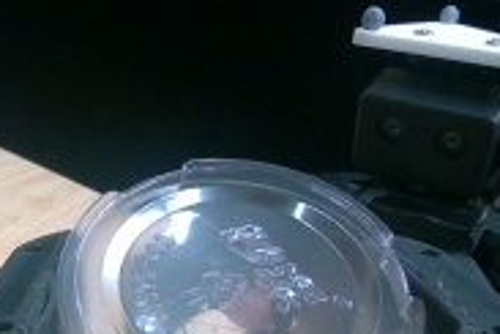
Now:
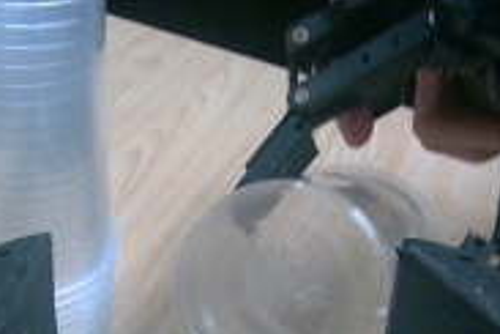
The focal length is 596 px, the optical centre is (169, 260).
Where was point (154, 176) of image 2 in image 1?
hidden
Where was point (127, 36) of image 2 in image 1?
[24, 174]
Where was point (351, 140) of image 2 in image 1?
hidden
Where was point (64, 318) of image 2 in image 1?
out of view
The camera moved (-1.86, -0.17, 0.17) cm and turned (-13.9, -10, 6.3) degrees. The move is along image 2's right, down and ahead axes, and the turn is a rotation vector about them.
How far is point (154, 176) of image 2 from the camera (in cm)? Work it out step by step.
In image 1: hidden, so can't triangulate
Depth ≈ 41.7 cm
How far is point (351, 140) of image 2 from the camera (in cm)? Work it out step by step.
In image 1: hidden, so can't triangulate
Depth ≈ 21.9 cm
